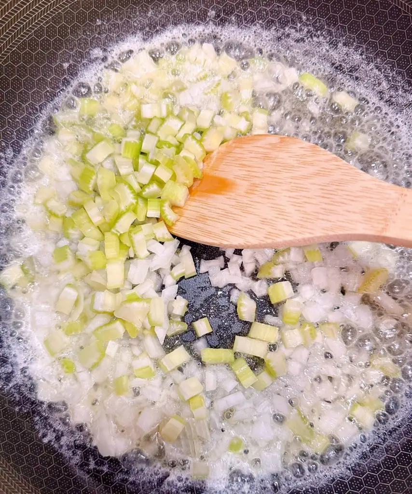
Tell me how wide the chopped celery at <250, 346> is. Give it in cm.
0.9 centimetres

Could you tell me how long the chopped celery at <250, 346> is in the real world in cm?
1.8 centimetres

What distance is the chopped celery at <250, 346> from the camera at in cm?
25.7 centimetres

